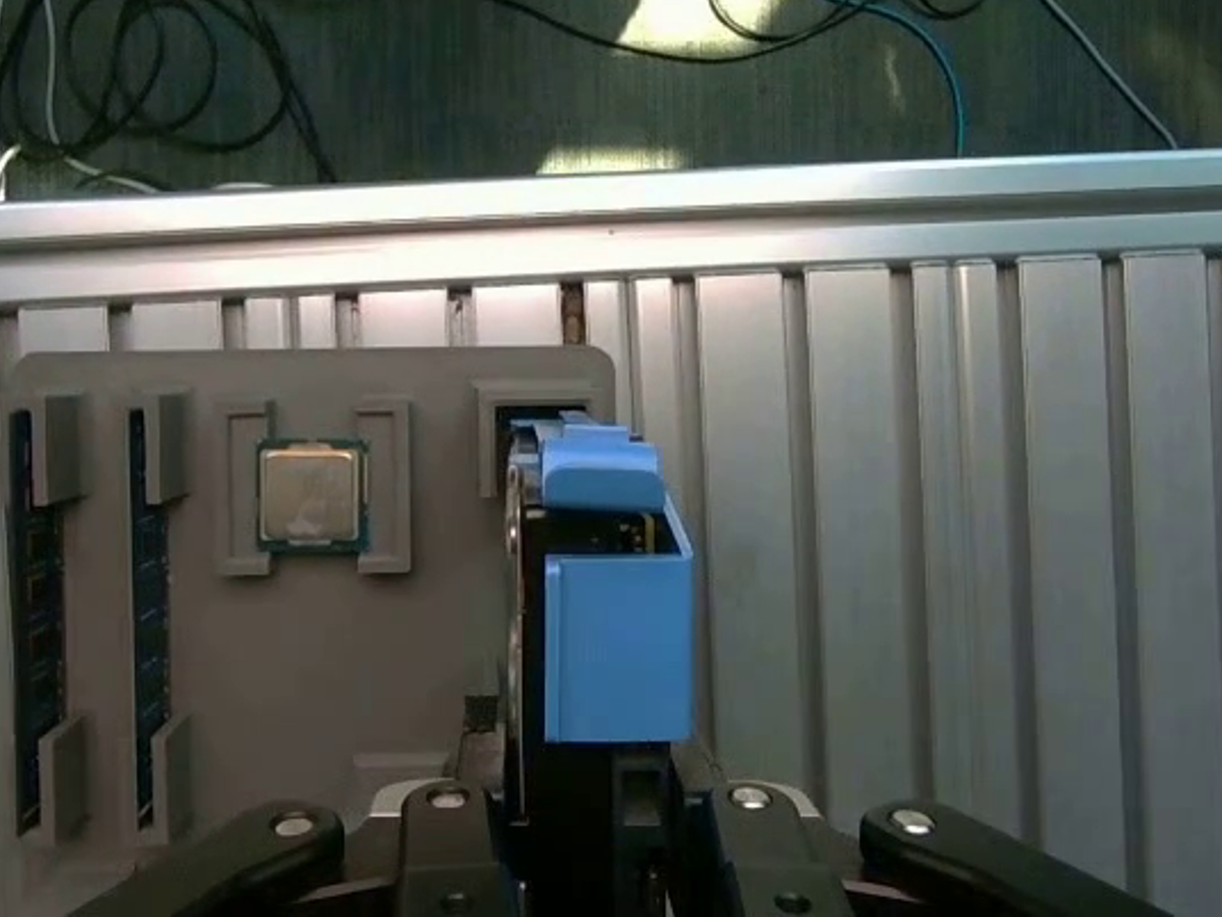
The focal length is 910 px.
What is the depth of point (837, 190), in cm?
32.3
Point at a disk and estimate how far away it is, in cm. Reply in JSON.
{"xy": [605, 601], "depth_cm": 11.0}
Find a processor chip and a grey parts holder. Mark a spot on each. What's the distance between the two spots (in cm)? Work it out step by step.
Processor chip: at (311, 498), depth ~ 29.8 cm
Grey parts holder: at (425, 669), depth ~ 31.2 cm
Gap in the image plane ~ 7.1 cm
Depth gap = 31.2 - 29.8 = 1.4 cm
Total distance = sqrt(gap in the image plane**2 + depth gap**2) = sqrt(7.1**2 + 1.4**2) = 7.2 cm
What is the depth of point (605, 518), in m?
0.12
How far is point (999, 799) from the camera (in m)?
0.33
